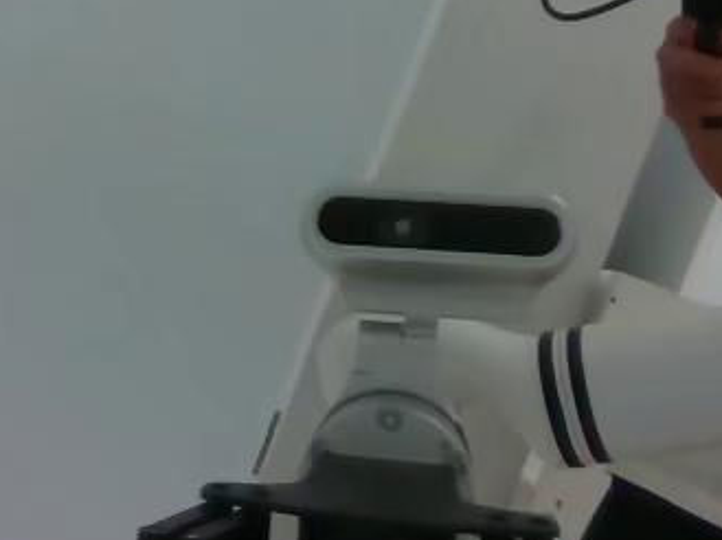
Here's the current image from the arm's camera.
Depth to the spot at (626, 255), please.
a) 2362mm b) 4323mm c) 7910mm
a)
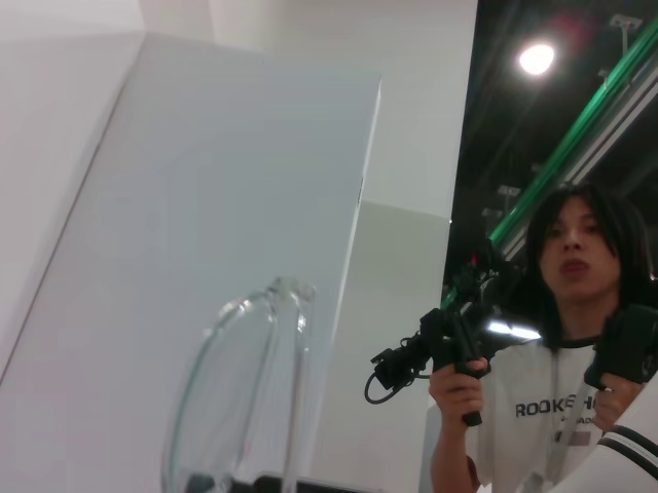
Depth to the person at (571, 340), please.
a) 753mm b) 1149mm c) 494mm
b)
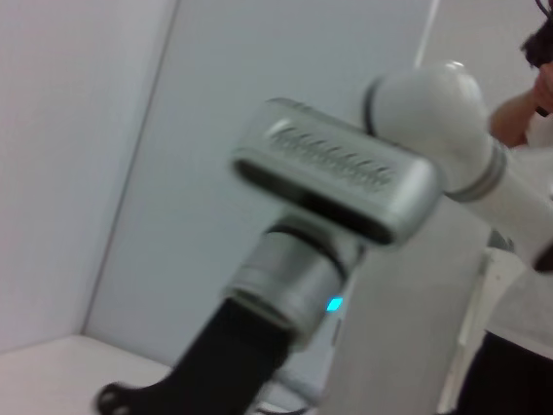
Depth to the spot at (28, 253), please.
a) 450mm b) 768mm
b)
